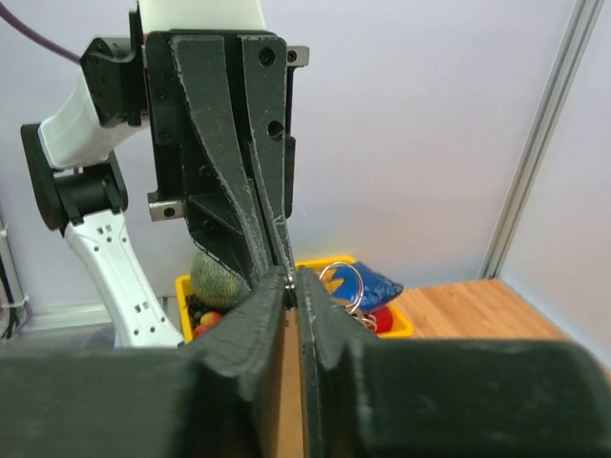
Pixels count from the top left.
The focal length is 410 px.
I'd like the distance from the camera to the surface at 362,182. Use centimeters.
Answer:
81.1 cm
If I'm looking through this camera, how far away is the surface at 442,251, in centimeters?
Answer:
95.8 cm
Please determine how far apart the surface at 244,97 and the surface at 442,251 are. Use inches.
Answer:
33.8 in
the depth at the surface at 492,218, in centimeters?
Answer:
95.5 cm
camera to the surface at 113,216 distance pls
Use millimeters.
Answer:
487 mm
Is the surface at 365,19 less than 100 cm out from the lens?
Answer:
Yep
